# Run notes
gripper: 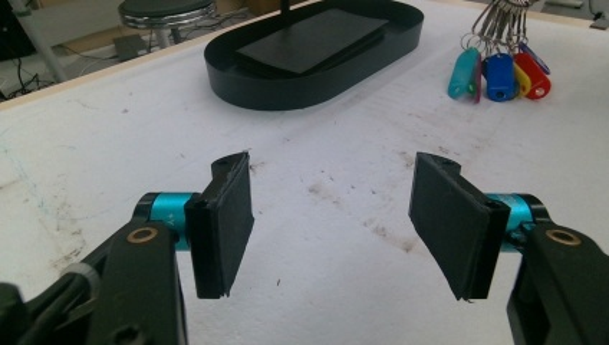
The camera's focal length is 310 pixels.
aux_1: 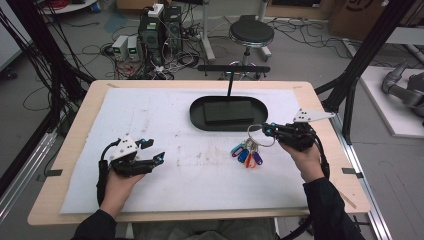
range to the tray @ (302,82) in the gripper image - 26.9 centimeters.
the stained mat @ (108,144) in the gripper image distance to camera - 25.4 centimeters.
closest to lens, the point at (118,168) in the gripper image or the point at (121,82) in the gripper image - The point at (118,168) in the gripper image.
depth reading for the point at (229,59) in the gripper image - 35.6 centimeters.
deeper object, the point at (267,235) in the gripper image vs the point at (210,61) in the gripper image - The point at (210,61) in the gripper image.
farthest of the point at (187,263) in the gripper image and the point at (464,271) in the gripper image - The point at (187,263) in the gripper image.
